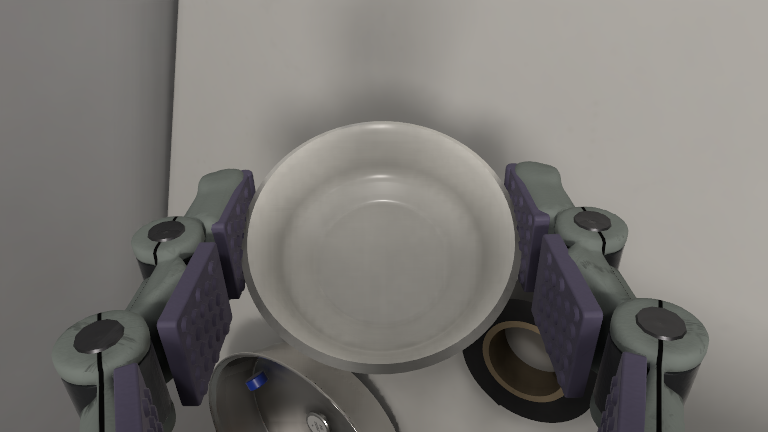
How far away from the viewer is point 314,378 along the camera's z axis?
305mm

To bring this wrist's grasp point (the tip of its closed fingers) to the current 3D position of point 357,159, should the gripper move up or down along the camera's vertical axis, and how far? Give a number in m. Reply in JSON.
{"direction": "up", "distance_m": 0.020}

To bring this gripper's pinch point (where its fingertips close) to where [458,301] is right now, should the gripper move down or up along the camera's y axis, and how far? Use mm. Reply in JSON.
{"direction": "down", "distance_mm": 19}

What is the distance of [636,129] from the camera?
7.81 inches

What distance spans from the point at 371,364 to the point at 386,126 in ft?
0.215

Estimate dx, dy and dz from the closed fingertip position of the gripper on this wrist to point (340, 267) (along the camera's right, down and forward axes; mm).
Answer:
(-11, 11, 12)

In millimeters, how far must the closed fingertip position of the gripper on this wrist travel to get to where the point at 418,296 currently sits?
22

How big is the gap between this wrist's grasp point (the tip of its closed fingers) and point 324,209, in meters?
0.025

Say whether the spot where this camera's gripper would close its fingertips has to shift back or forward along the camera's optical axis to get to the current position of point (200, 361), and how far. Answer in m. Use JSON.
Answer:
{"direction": "back", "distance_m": 0.032}

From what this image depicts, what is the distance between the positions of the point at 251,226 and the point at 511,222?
65mm

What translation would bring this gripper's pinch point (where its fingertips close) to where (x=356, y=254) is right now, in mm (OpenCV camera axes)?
(-7, 7, 14)

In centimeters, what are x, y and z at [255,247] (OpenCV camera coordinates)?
(-3.2, 0.8, 13.6)

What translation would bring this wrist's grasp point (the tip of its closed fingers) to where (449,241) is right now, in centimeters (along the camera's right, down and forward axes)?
(1.9, 0.4, 1.4)

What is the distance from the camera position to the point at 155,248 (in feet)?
0.374

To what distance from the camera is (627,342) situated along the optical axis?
0.089 meters

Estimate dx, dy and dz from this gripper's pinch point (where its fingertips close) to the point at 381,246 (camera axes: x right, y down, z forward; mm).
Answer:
(0, 5, 15)

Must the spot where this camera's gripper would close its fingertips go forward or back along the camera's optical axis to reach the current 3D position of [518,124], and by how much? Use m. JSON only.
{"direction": "forward", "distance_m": 0.083}

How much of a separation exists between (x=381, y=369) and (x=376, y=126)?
67 mm

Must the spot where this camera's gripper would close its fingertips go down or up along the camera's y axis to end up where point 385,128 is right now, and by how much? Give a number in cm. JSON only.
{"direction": "up", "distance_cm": 2.8}

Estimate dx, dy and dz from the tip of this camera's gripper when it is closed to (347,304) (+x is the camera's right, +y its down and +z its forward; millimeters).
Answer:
(-9, 20, 7)
